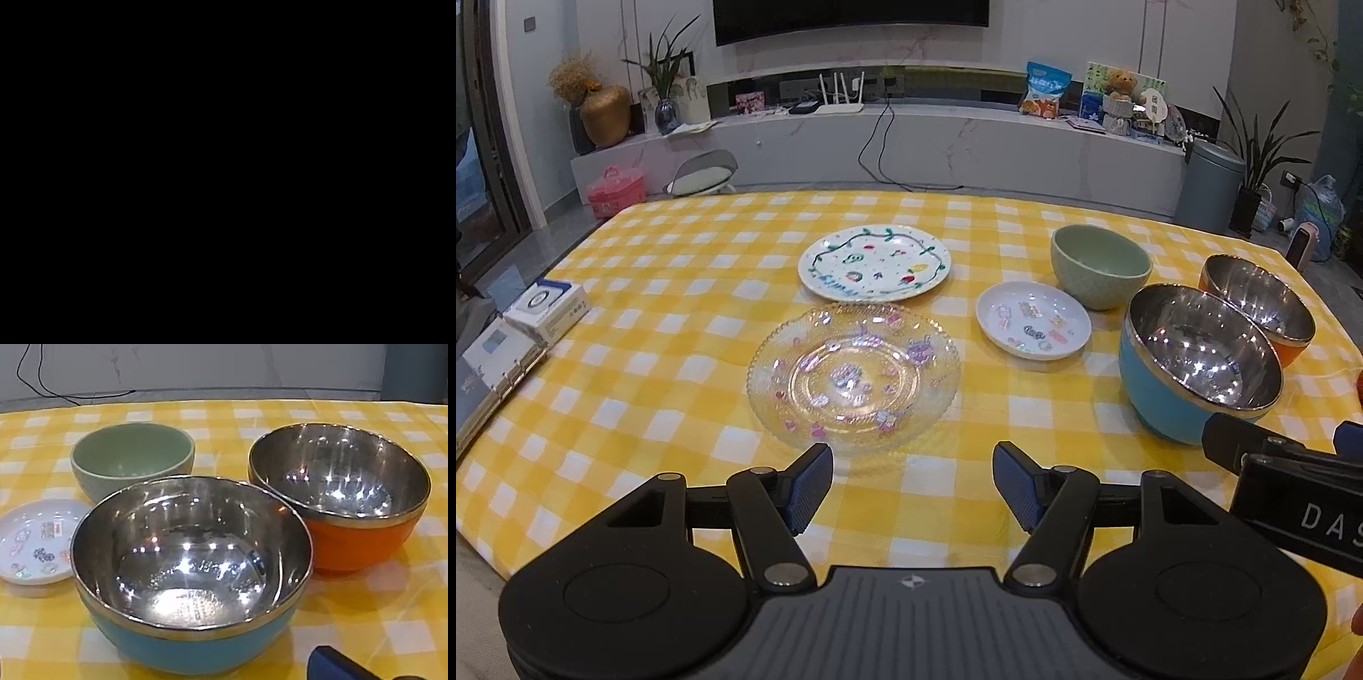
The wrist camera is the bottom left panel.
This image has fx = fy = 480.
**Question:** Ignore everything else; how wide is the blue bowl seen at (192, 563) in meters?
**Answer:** It measures about 0.115 metres.

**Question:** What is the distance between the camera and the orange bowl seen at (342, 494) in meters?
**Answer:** The orange bowl seen at (342, 494) sits about 0.329 metres away.

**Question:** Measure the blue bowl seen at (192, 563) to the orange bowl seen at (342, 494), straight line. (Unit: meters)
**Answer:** Best guess: 0.132 metres.

